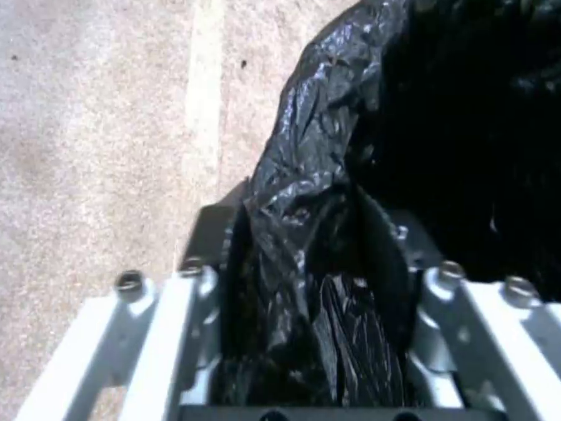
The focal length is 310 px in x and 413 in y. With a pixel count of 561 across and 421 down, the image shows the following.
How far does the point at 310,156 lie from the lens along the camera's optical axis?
11.1cm

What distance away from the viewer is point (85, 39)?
394mm

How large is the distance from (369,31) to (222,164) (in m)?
0.273

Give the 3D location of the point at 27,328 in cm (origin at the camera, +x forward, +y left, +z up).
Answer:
(29.4, 24.8, -8.7)

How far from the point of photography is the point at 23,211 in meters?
0.322

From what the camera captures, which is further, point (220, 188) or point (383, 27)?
point (220, 188)

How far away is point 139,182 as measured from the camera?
355 mm

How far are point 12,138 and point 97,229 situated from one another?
0.129 meters

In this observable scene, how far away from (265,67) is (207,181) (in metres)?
0.159

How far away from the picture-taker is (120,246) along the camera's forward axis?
33.1 cm

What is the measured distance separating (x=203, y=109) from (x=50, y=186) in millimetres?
186

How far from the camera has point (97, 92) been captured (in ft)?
1.233

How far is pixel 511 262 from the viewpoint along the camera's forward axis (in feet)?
0.703

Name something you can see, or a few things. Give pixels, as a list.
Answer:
- black liner [314,245]

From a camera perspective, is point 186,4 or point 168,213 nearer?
point 168,213

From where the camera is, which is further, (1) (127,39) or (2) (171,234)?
(1) (127,39)

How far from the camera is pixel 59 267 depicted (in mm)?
315

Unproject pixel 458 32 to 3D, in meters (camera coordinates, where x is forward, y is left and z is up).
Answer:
(0.154, -0.090, 0.068)
